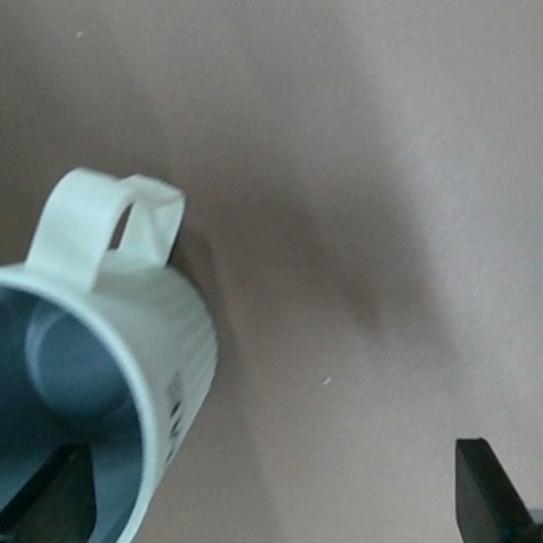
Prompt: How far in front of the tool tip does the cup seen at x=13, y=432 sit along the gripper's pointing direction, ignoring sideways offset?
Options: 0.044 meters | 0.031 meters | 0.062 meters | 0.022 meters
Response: 0.044 meters

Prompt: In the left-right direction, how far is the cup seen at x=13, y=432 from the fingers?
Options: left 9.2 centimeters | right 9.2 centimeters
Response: left 9.2 centimeters

